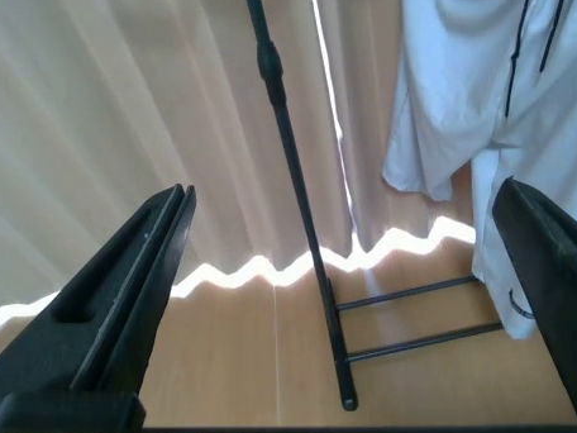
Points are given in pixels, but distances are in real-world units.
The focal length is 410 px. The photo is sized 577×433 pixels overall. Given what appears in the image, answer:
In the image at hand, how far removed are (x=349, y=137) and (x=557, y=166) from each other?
1.682 feet

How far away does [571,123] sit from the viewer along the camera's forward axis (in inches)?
21.35

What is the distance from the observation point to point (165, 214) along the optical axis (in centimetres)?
14.4

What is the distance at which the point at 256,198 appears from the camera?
1.18m

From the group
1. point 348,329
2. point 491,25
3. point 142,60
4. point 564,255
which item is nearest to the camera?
point 564,255

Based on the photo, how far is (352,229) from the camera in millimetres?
1296

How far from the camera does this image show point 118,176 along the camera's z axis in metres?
1.12

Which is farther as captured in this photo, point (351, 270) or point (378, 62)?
point (351, 270)

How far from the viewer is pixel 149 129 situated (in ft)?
3.35

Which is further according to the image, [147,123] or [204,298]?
[204,298]

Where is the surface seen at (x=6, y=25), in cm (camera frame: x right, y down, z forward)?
(-54.7, -37.2, 83.8)

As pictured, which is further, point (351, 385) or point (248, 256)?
point (248, 256)

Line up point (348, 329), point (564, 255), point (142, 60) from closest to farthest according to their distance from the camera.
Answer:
point (564, 255), point (142, 60), point (348, 329)

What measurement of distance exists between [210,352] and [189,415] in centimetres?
18.2

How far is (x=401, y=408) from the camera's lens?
3.320ft

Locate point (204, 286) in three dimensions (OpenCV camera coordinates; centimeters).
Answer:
(-28.4, 23.7, 143.6)

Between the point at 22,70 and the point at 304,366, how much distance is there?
973 millimetres

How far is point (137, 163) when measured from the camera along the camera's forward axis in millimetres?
1094

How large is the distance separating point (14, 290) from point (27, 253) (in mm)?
230

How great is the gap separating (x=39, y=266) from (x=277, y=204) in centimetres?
80.4

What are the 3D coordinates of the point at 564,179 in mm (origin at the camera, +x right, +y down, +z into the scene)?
(410, -56, 595)

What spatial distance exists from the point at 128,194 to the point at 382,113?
0.71 meters

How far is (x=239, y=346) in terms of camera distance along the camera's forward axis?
1250 mm
